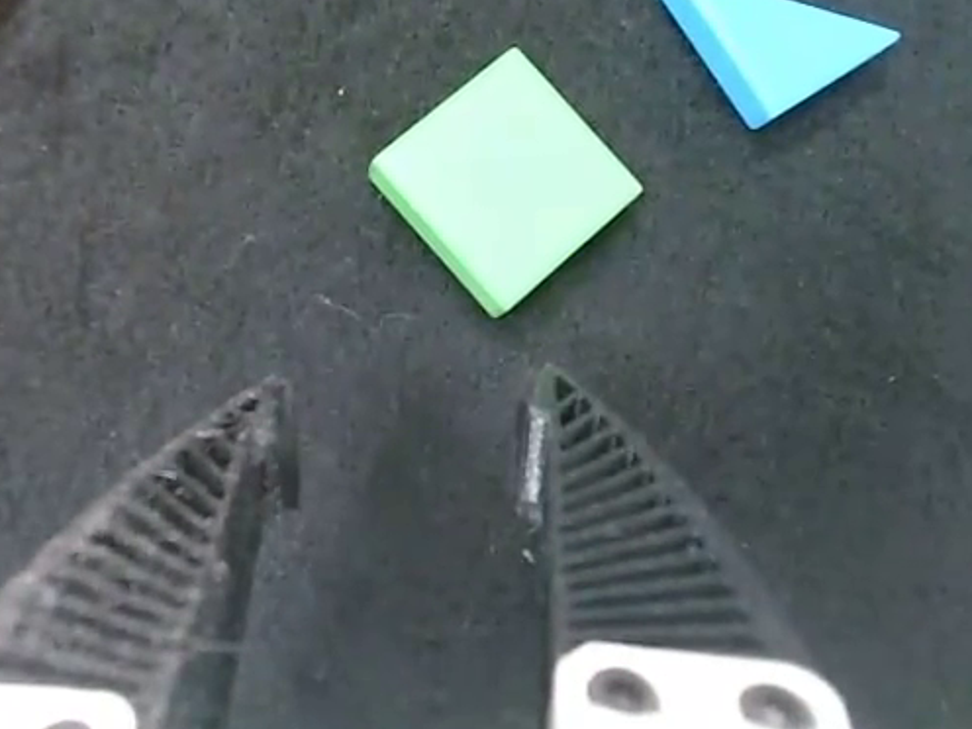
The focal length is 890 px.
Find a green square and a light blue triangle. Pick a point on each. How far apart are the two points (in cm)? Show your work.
Green square: at (504, 181), depth ≈ 15.7 cm
Light blue triangle: at (773, 28), depth ≈ 16.9 cm
Difference across the image ≈ 6.1 cm
Depth difference = 16.9 − 15.7 = 1.2 cm
Total distance = √(difference across the image² + depth difference²) = √(6.1² + 1.2²) = 6.2 cm
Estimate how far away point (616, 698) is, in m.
0.08
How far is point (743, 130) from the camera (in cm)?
17.3
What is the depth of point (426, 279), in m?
0.16
